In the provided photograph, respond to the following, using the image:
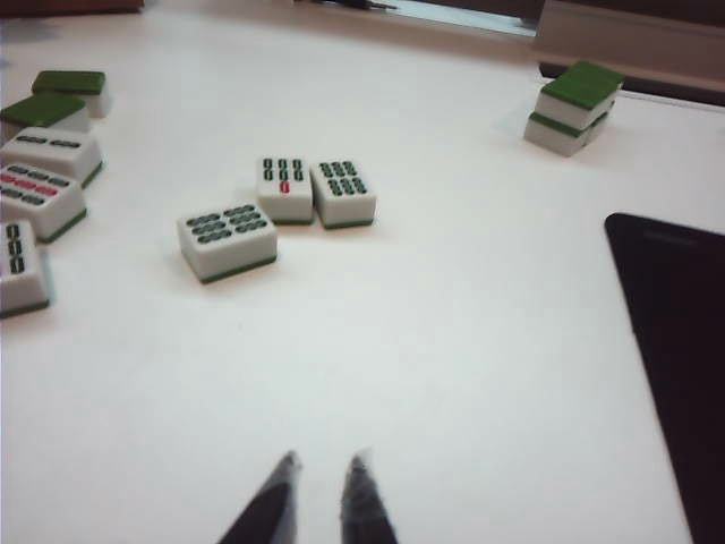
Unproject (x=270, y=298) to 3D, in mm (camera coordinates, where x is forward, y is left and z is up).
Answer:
(264, 52, -13)

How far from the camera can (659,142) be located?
1.550 feet

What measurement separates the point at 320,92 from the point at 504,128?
0.168 metres

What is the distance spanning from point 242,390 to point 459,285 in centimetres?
13.3

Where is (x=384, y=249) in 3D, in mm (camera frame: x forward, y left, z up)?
(306, -7, 14)

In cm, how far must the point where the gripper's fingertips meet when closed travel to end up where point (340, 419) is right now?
12.3

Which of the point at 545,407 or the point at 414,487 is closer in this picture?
the point at 414,487

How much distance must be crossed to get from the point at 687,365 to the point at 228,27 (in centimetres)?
53.6

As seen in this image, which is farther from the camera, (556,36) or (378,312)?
(556,36)

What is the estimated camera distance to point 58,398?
0.683ft

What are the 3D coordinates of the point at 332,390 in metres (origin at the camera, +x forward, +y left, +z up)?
(0.226, 0.017, -0.052)

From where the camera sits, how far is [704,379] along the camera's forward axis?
25.5 cm

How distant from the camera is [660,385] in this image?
24.9cm

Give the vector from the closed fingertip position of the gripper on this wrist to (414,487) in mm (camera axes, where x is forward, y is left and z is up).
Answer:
(103, -25, -44)

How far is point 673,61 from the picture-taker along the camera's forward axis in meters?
0.607

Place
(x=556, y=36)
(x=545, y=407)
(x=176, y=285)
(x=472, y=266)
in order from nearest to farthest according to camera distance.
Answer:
(x=545, y=407) → (x=176, y=285) → (x=472, y=266) → (x=556, y=36)

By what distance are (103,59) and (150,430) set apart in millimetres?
393

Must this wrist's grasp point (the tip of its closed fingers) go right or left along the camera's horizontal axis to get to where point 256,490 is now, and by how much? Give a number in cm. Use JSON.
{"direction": "left", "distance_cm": 3.3}

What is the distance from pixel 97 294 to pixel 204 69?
0.970 feet

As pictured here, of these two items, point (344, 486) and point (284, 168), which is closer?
point (344, 486)

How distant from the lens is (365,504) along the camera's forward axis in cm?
8.2

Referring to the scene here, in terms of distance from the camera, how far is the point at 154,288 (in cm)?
26.0

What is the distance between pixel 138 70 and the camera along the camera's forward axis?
454mm

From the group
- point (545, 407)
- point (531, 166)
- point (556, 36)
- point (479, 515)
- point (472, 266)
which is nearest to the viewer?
point (479, 515)

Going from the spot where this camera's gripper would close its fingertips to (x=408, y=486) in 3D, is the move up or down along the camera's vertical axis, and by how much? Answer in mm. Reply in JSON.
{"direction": "down", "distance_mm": 44}

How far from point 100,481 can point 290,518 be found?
135 millimetres

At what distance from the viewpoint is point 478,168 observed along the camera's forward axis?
396mm
